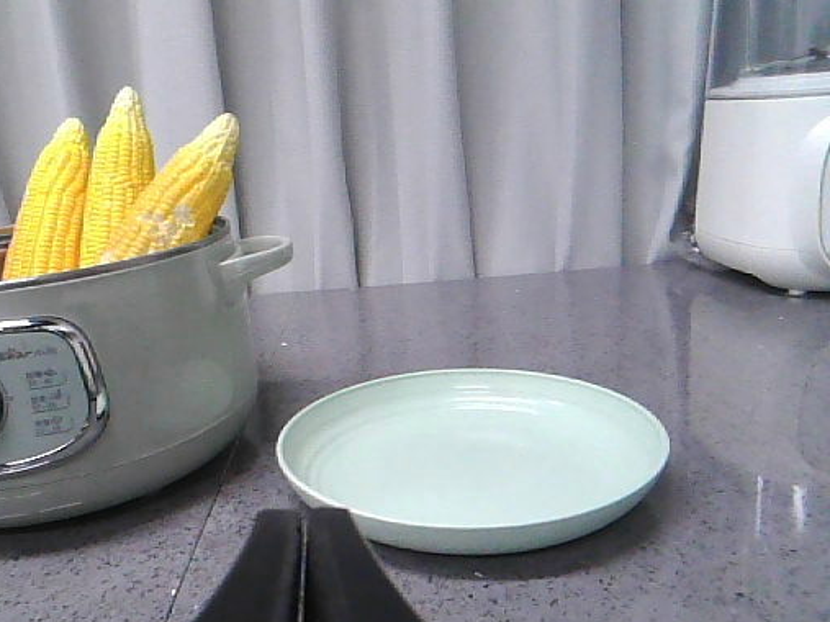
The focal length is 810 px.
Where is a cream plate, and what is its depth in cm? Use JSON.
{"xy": [446, 460], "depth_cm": 44.6}
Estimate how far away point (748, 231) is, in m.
0.710
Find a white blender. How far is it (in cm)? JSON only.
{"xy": [762, 198], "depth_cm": 68.8}
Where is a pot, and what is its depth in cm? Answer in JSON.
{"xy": [13, 403], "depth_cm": 37.6}
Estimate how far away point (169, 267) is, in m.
0.413
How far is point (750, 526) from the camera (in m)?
0.371
